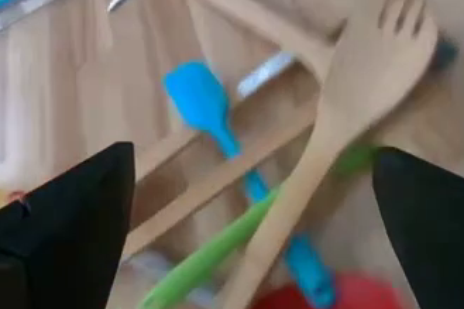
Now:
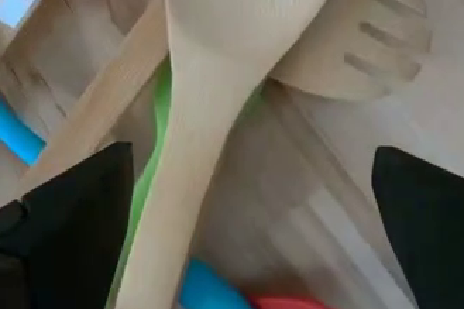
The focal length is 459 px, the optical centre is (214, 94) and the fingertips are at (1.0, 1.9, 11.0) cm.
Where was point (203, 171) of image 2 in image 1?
[315, 180]
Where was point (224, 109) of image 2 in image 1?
[336, 144]
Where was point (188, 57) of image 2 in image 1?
[326, 114]
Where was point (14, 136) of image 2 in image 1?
[229, 143]
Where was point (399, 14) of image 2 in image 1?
[452, 123]
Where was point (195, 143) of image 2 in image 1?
[315, 163]
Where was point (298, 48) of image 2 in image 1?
[386, 128]
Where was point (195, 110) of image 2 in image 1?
[321, 143]
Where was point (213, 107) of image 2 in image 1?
[331, 141]
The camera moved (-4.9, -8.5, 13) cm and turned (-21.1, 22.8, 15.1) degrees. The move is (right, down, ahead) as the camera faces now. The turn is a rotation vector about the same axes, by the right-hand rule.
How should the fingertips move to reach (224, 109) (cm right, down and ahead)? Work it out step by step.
Same point in image 1: (336, 144)
Lens distortion: small
Corrected for the turn = (336, 144) rotated by (21.1, -22.8, -15.1) degrees = (137, -37)
Parallax in y = -37 − 109 = -146 px
Pixels from centre = -37 − 94 = -131 px
Depth = (focal length × move down − pixels from centre × move ahead) ÷ parallax = (459 × (-8.5) − (-131) × 13) ÷ (-146) = (-3901.5 − (-1703)) ÷ (-146) = -2198.5 ÷ (-146) = 15.1 cm
Right of the camera = (x − centre x) × depth ÷ focal length = (224 − 214) × 15.1 ÷ 459 = 0.3 cm
Down from the camera = (y − centre y) × depth ÷ focal length = (109 − 94) × 15.1 ÷ 459 = 0.5 cm
From the fingertips = (right, down, depth) − fingertips = (0.3, 0.5, 15.1) − (1.0, 1.9, 11.0) = (-0.7, -1.4, 4.1) cm
Between the fingers? no
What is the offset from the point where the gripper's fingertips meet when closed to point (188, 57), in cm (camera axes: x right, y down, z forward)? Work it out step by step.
Same point in image 1: (326, 114)
Lens distortion: small
Corrected for the turn = (326, 114) rotated by (21.1, -22.8, -15.1) degrees = (119, -67)
Parallax in y = -67 − 57 = -124 px
Pixels from centre = -67 − 94 = -161 px
Depth = (focal length × move down − pixels from centre × move ahead) ÷ parallax = (459 × (-8.5) − (-161) × 13) ÷ (-124) = (-3901.5 − (-2093)) ÷ (-124) = -1808.5 ÷ (-124) = 14.6 cm
Right of the camera = (x − centre x) × depth ÷ focal length = (188 − 214) × 14.6 ÷ 459 = -0.8 cm
Down from the camera = (y − centre y) × depth ÷ focal length = (57 − 94) × 14.6 ÷ 459 = -1.2 cm
From the fingertips = (right, down, depth) − fingertips = (-0.8, -1.2, 14.6) − (1.0, 1.9, 11.0) = (-1.8, -3.1, 3.6) cm
Between the fingers? no
